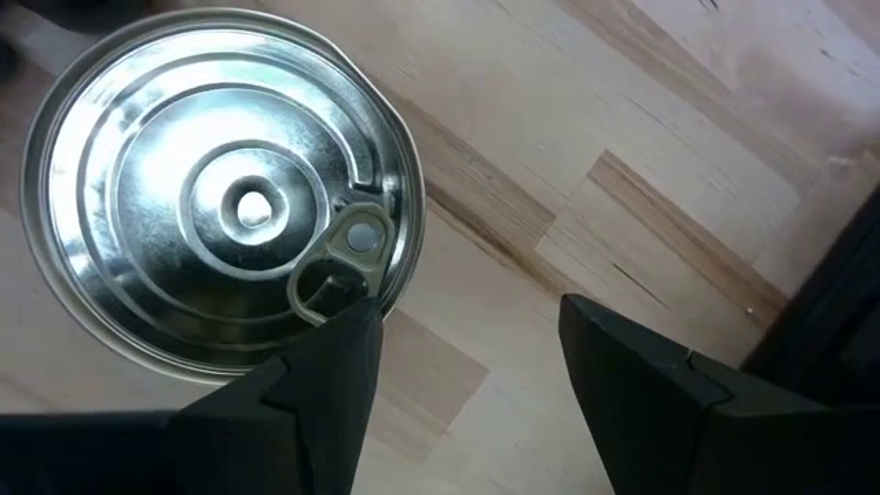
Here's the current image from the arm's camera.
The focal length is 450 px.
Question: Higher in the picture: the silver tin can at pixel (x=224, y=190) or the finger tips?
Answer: The silver tin can at pixel (x=224, y=190).

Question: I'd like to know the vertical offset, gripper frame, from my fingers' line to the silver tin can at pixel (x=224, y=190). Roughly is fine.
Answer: Up 2 cm.

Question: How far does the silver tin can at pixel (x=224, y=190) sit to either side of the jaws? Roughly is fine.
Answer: Left 8 cm.

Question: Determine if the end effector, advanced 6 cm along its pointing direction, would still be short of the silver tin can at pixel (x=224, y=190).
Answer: No.

